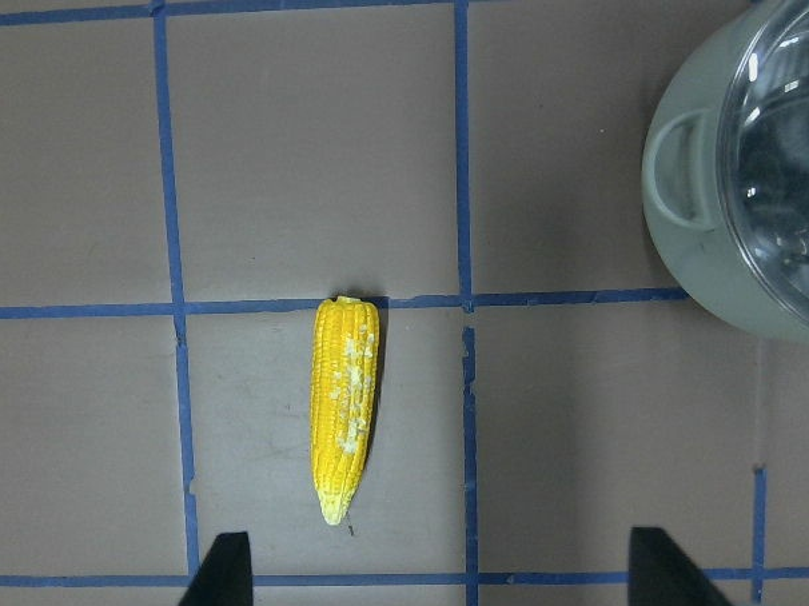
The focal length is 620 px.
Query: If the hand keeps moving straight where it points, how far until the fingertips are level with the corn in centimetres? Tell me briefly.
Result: 30.4 cm or so.
